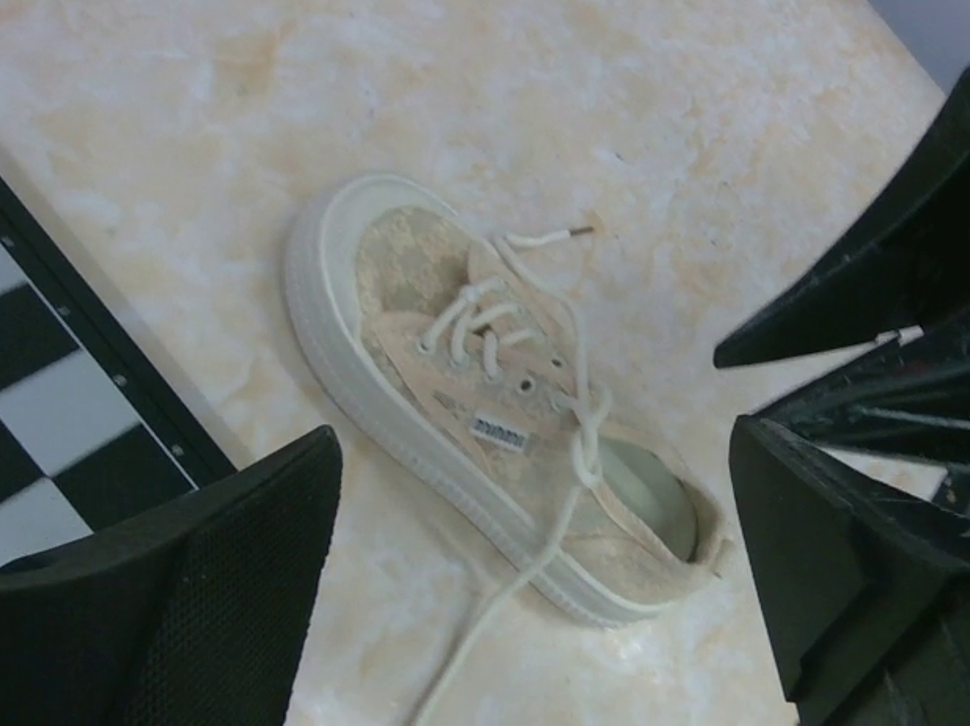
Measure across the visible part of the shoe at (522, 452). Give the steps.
True span: about 22.8 cm
Endpoints: (387, 174), (607, 626)
Span in pixels = sqrt((607 - 387)^2 + (626 - 174)^2) = 503 px
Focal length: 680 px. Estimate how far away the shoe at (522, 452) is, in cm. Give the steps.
Depth = focal length * true span / span in pixels = 680 * 22.8 / 503 = 30.8 cm
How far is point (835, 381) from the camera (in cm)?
20.7
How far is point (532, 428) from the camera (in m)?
0.28
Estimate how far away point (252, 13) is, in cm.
36.8
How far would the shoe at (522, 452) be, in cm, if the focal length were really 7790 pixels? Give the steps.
Depth = focal length * true span / span in pixels = 7790 * 22.8 / 503 = 353.1 cm
